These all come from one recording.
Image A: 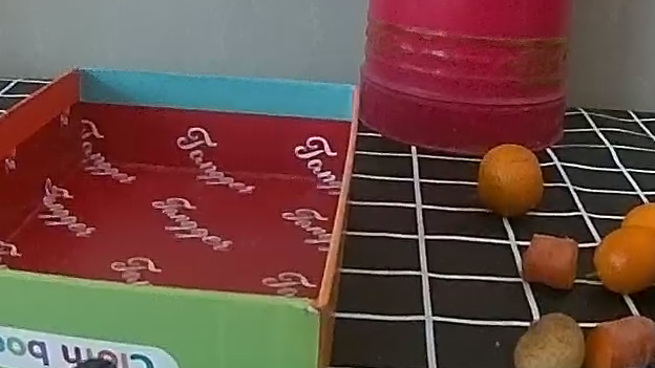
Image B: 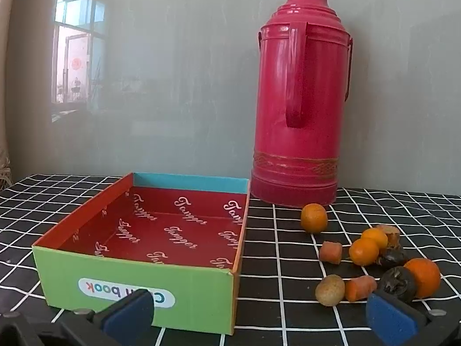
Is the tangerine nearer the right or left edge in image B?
Right.
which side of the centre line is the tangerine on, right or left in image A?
Right.
